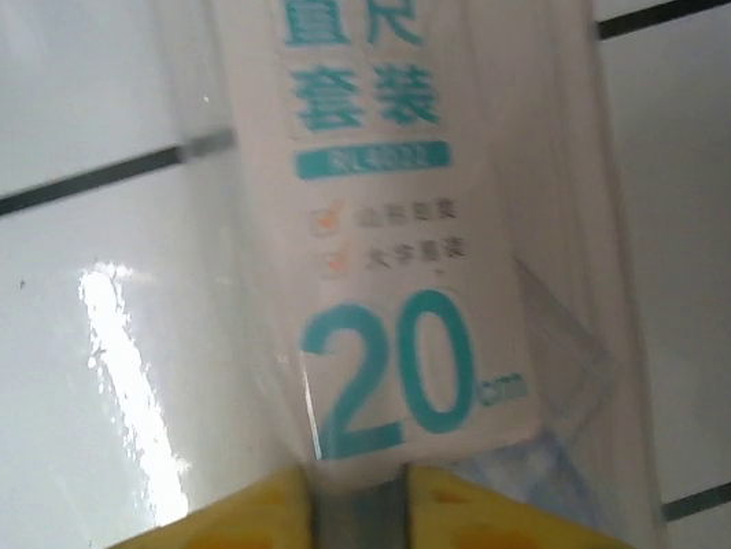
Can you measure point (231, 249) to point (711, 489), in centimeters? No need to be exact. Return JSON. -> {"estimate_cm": 11}
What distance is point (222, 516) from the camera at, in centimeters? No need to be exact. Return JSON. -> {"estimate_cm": 7}
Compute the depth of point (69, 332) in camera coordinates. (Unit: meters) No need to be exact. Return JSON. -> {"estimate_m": 0.10}
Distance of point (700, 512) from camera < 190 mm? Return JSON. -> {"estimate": true}
